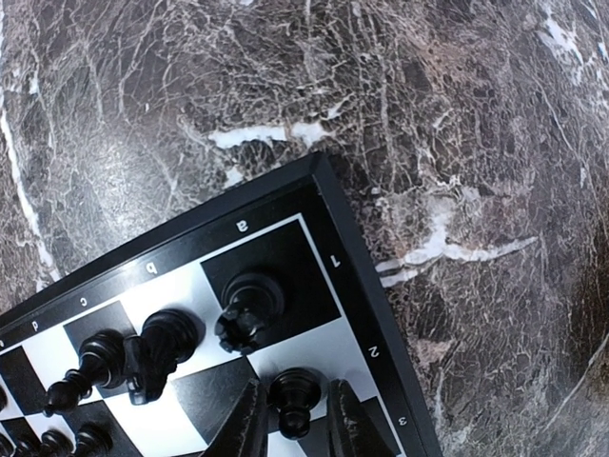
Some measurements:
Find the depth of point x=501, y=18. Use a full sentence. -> The z-distance from the camera to point x=501, y=18 is 9.9 centimeters.
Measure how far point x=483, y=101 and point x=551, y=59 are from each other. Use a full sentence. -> The 3D distance between point x=483, y=101 and point x=551, y=59 comes to 4.9 centimeters.
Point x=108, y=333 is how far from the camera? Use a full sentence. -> Along the camera's viewing axis, point x=108, y=333 is 9.5 centimeters out.
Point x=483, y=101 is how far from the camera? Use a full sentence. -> Relative to the camera, point x=483, y=101 sits at a depth of 10.2 centimeters.
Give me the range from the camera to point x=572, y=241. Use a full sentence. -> The picture puts point x=572, y=241 at a depth of 10.5 centimeters.
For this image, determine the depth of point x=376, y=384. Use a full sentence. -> The range from the camera to point x=376, y=384 is 9.5 centimeters.
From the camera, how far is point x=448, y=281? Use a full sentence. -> Relative to the camera, point x=448, y=281 sits at a depth of 10.8 centimeters.
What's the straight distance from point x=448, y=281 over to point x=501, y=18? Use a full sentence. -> The real-world distance between point x=448, y=281 and point x=501, y=18 is approximately 11.2 centimeters.
